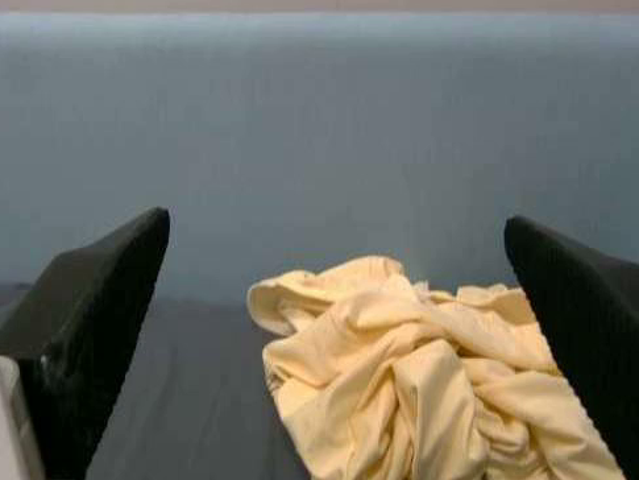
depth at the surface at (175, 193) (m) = 0.723
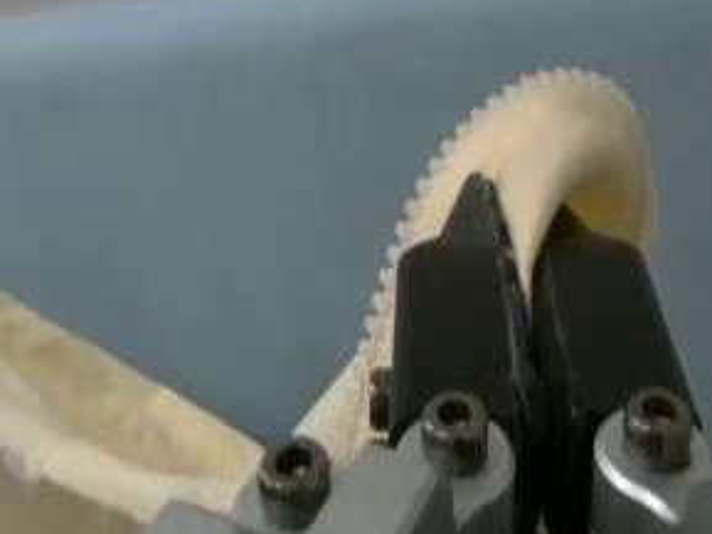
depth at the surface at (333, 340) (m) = 0.827
